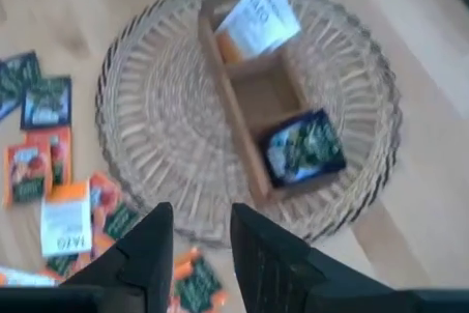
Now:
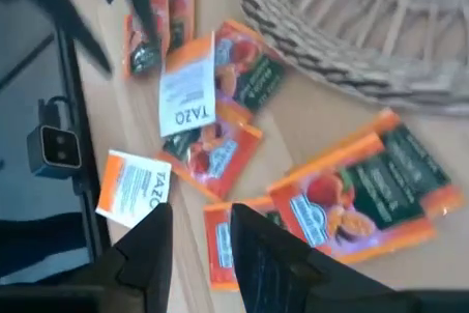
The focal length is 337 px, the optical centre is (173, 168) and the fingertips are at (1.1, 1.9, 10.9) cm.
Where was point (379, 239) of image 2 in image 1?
out of view
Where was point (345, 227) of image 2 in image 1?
out of view
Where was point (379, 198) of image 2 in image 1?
[192, 300]
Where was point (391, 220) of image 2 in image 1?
[197, 312]
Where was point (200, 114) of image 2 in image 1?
[79, 243]
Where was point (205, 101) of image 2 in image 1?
[84, 234]
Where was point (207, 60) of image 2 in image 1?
[85, 201]
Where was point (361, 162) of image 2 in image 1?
[183, 278]
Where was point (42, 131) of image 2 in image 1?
out of view
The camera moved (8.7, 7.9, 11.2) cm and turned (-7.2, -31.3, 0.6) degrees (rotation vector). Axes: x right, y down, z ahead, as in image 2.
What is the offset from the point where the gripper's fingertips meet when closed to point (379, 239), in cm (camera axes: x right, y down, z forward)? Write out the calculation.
Match in image 1: out of view, so can't triangulate
Estimated depth ≈ 19.7 cm
Right of the camera ≈ 12.2 cm
Down from the camera ≈ 4.2 cm
From the fingertips = (right, down, depth) - fingertips = (12.2, 4.2, 19.7) - (1.1, 1.9, 10.9) = (11.1, 2.3, 8.8) cm
Would closing now pinch that exact spot? no
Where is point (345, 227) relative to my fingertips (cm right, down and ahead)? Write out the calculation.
Match in image 1: out of view, so can't triangulate
Estimated depth ≈ 20.6 cm
Right of the camera = (x - centre x) * depth / focal length = (345 - 173) * 20.6 / 337 = 10.5 cm
Down from the camera = (y - centre y) * depth / focal length = (227 - 168) * 20.6 / 337 = 3.6 cm
From the fingertips = (right, down, depth) - fingertips = (10.5, 3.6, 20.6) - (1.1, 1.9, 10.9) = (9.4, 1.7, 9.7) cm
Would closing now pinch that exact spot? no
